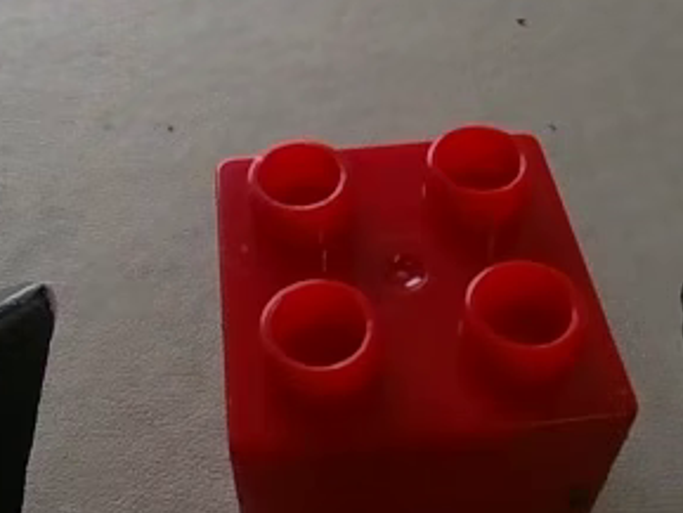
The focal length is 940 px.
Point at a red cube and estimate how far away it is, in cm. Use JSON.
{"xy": [433, 400], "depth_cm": 7.6}
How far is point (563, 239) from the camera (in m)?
0.085
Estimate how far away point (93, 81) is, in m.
0.152
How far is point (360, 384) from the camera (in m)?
0.074
